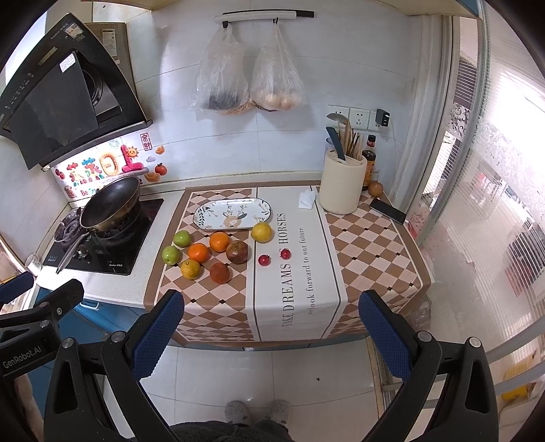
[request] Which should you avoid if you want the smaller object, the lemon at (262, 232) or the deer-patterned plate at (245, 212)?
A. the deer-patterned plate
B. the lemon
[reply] A. the deer-patterned plate
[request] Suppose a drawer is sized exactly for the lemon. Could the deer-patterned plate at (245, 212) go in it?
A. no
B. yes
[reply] A. no
